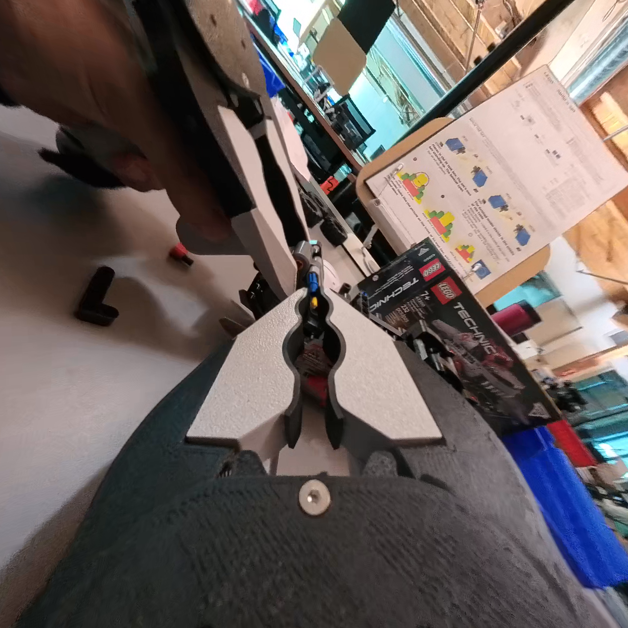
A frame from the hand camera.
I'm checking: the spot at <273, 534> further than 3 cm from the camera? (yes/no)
Yes
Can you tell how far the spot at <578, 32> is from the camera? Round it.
251 cm
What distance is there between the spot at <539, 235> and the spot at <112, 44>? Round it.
62 cm
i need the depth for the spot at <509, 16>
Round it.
387 cm
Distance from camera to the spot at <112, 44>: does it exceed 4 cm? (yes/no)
Yes
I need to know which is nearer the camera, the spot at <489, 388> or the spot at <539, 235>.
The spot at <489, 388>
